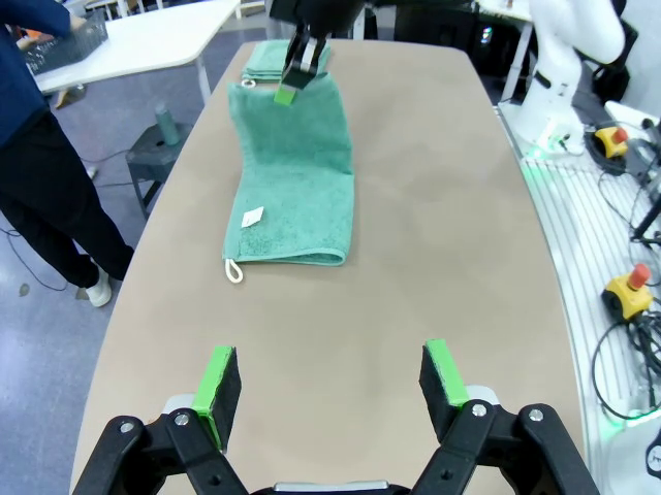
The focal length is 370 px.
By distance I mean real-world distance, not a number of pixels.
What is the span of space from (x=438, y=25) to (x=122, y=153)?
1.953 m

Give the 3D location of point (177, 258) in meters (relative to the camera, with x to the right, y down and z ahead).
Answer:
(-0.209, 0.005, 0.487)

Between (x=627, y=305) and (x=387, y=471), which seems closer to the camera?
(x=387, y=471)

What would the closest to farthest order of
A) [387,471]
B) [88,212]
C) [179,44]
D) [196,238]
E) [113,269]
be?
[387,471] < [196,238] < [179,44] < [88,212] < [113,269]

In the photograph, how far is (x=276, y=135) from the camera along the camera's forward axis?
0.517 metres

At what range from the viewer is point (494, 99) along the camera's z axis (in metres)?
2.304

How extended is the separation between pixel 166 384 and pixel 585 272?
2.448 ft

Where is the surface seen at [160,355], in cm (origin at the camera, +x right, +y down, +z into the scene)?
(-20.1, 12.0, 40.7)

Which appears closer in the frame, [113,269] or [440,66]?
[440,66]

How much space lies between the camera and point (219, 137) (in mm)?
638

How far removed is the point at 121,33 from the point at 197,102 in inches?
47.39

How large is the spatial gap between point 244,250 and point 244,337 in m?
0.124

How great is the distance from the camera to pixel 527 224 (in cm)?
51.4

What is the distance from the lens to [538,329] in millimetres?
417

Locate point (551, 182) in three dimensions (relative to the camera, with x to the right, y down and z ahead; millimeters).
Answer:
(524, -173, 768)

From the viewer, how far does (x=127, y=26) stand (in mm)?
1132

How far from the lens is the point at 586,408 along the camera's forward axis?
0.477 metres

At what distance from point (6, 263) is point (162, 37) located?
1.595 meters

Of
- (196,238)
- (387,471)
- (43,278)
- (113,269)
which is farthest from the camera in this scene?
(43,278)

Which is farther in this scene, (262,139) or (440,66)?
(440,66)

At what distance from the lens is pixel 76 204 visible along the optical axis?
96.1cm

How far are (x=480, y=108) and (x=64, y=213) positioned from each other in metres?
1.157

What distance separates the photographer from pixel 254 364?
15.87 inches
